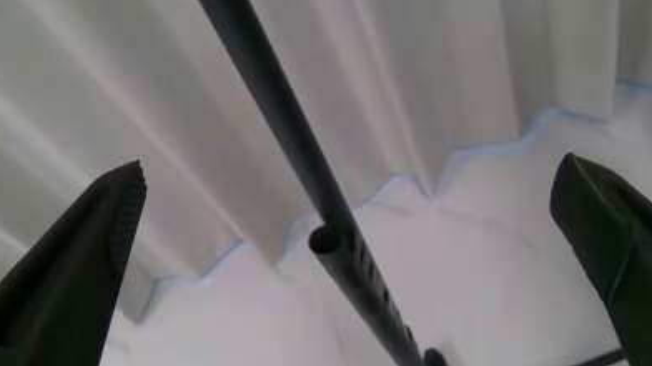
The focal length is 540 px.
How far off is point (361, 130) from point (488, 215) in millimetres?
331

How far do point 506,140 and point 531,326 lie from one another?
435 millimetres

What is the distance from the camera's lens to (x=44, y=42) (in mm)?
821

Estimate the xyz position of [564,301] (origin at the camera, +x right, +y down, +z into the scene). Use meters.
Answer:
(0.440, 0.222, 1.023)

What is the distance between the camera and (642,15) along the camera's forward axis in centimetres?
109.1

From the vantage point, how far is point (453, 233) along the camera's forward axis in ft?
3.888

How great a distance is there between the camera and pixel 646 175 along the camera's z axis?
1.120m

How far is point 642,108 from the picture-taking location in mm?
1212

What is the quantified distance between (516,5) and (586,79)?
0.275 m

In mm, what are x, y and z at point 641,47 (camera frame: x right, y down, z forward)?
(652, -283, 1153)

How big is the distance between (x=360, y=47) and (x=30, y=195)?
674 millimetres

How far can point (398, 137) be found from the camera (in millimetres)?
1159

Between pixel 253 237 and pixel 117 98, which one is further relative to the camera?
pixel 253 237

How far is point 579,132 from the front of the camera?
1.234m

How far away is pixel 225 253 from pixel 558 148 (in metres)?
0.811

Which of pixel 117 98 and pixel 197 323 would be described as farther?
pixel 197 323

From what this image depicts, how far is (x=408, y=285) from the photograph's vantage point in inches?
45.02

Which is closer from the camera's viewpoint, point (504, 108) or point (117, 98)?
point (117, 98)

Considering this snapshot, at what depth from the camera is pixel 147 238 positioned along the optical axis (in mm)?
1163

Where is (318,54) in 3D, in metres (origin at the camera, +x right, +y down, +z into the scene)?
(-0.019, -0.233, 0.980)

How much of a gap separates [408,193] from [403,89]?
0.323 metres
